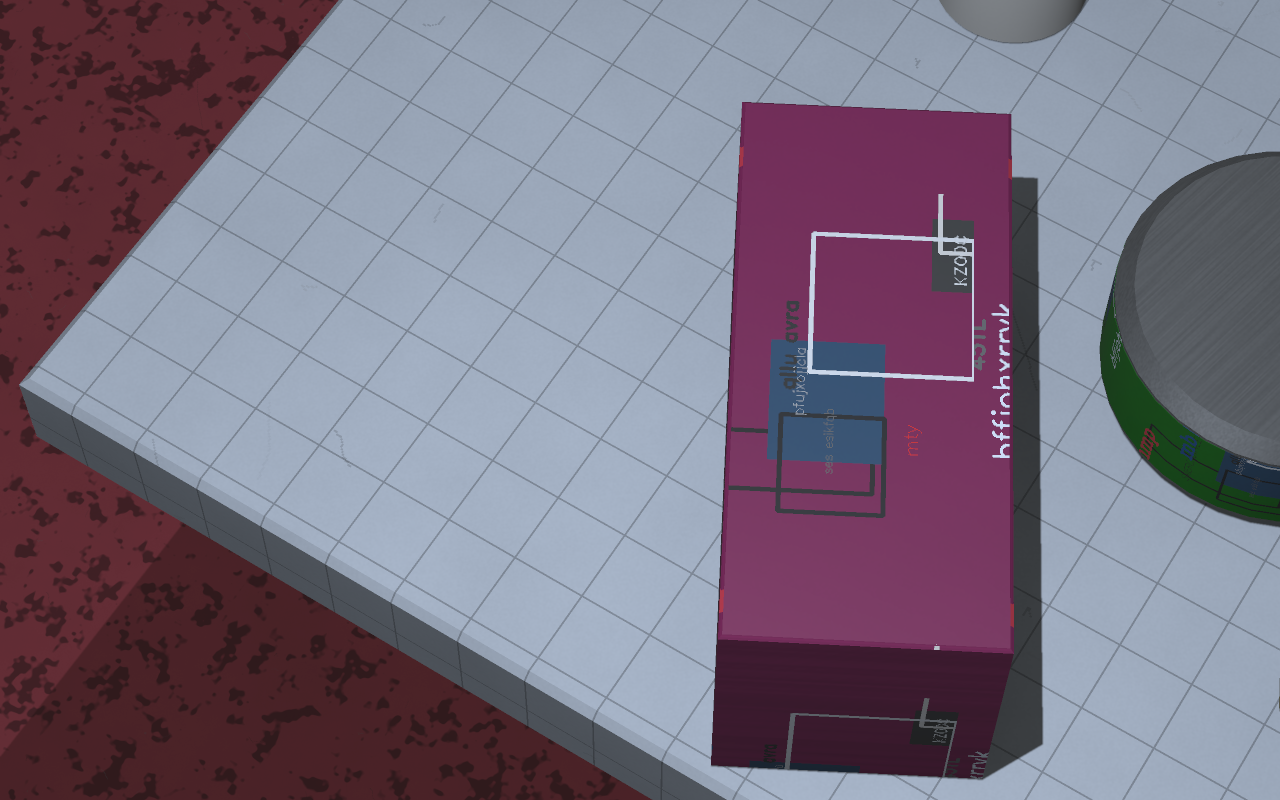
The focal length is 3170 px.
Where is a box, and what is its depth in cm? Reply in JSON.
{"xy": [867, 443], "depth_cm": 66.9}
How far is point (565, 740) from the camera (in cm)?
73.5
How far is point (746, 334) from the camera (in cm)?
68.1
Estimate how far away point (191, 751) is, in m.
1.693
